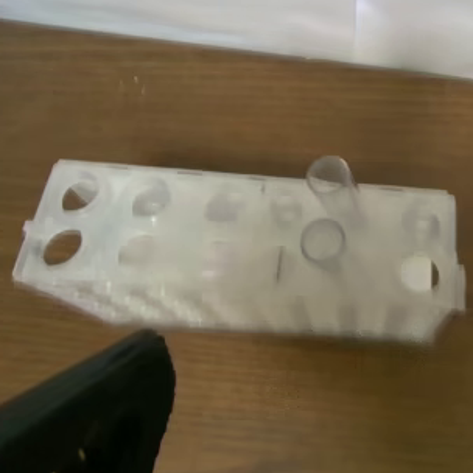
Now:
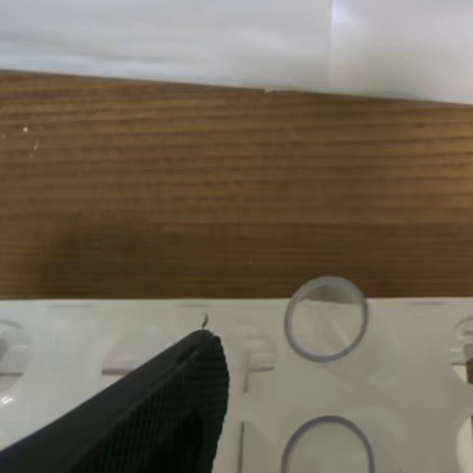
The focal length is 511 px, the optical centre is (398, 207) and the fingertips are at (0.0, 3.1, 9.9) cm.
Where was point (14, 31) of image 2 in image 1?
[131, 8]
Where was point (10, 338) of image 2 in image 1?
[158, 190]
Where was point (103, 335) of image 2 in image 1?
[205, 194]
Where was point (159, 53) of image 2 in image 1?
[230, 28]
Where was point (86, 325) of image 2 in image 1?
[196, 187]
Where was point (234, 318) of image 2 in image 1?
[280, 189]
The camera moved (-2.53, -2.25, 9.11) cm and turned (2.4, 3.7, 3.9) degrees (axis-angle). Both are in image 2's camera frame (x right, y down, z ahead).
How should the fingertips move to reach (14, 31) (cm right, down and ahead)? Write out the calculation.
Same point in image 1: (131, 8)
Lens distortion: small
Without the rotation = (131, 8) rotated by (-2.4, -3.7, -3.9) degrees = (79, 45)
Parallax in x = 79 - 14 = 65 px
Pixels from centre = 79 - 398 = -319 px
Depth = (focal length · move right - pixels from centre · move ahead) / parallax = (511 · (-2.53) - (-319) · 9.11) / 65 = (-1292.83 - (-2906.09)) / 65 = 1613.26 / 65 = 24.8 cm
Right of the camera ≈ -18.8 cm
Down from the camera ≈ -8.6 cm
Offset = (right, down, depth) - fingertips = (-18.8, -8.6, 24.8) - (0.0, 3.1, 9.9) = (-18.8, -11.7, 14.9) cm
Would closing now pinch that exact spot? no
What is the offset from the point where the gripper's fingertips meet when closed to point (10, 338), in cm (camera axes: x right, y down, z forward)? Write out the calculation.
Same point in image 1: (158, 190)
Lens distortion: small
Without the rotation = (158, 190) rotated by (-2.4, -3.7, -3.9) degrees = (116, 229)
Parallax in y = 229 - 338 = -109 px
Pixels from centre = 229 - 207 = 22 px
Depth = (focal length · move down - pixels from centre · move ahead) / parallax = (511 · (-2.25) - 22 · 9.11) / (-109) = (-1149.75 - 200.42) / (-109) = -1350.17 / (-109) = 12.4 cm
Right of the camera = (x - centre x) · depth / focal length = (10 - 398) · 12.4 / 511 = -9.4 cm
Down from the camera = (y - centre y) · depth / focal length = (338 - 207) · 12.4 / 511 = 3.2 cm
Offset = (right, down, depth) - fingertips = (-9.4, 3.2, 12.4) - (0.0, 3.1, 9.9) = (-9.4, 0.1, 2.5) cm
Would closing now pinch that exact spot? no
